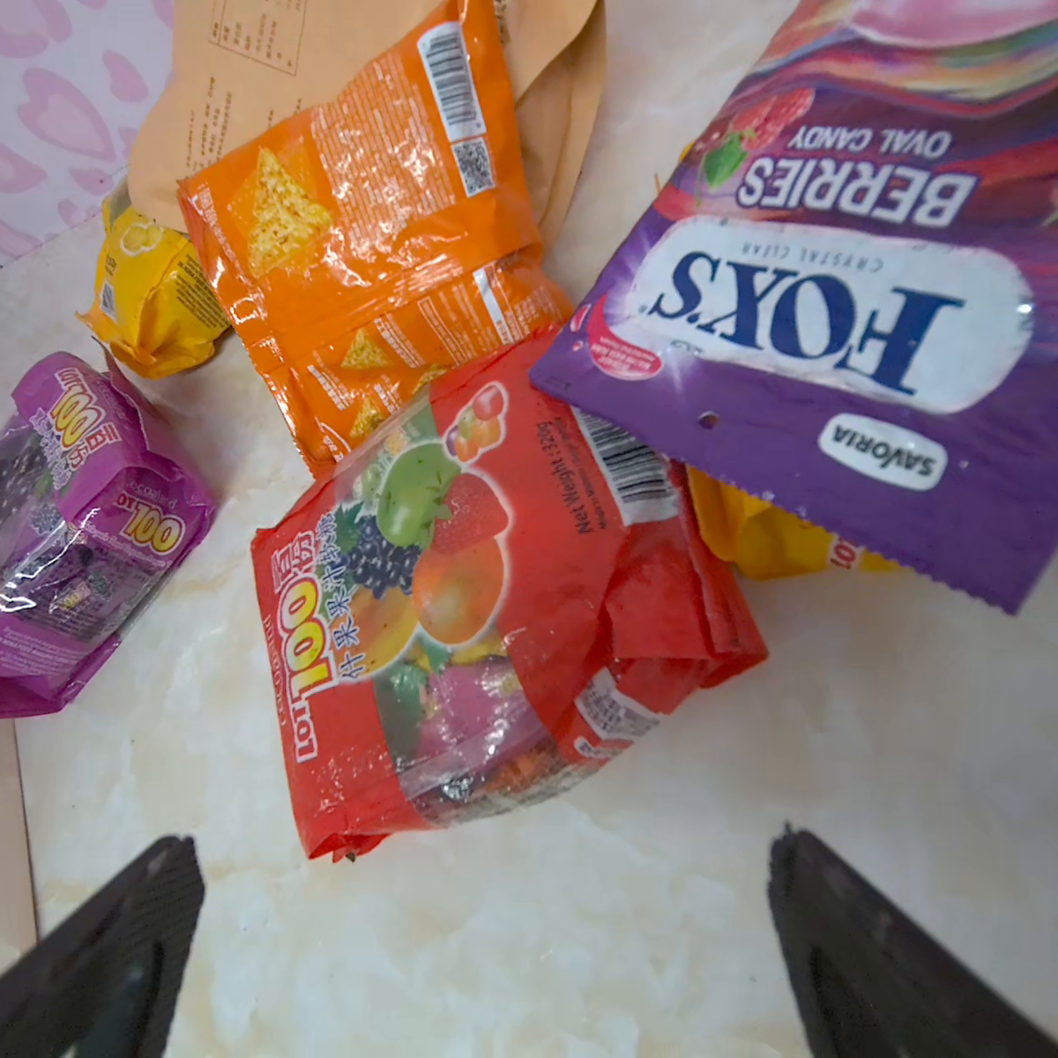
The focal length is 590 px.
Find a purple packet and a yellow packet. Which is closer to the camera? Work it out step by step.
Purple packet: at (904, 292), depth ≈ 12.7 cm
Yellow packet: at (158, 321), depth ≈ 34.0 cm
Comparison: 12.7 < 34.0
Closer: purple packet
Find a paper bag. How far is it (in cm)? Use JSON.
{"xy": [264, 60], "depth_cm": 28.2}
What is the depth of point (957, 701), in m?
0.162
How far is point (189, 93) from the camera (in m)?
0.299
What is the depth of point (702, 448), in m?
0.149
